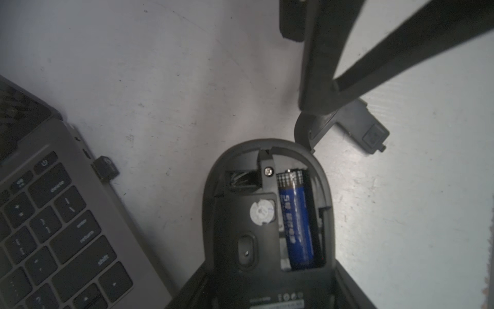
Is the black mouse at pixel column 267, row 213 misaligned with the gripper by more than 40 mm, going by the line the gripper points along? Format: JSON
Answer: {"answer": false}
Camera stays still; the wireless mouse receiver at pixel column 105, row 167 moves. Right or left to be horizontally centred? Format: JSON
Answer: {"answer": "right"}
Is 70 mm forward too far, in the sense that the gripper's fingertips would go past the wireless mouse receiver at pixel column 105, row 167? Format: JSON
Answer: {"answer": true}
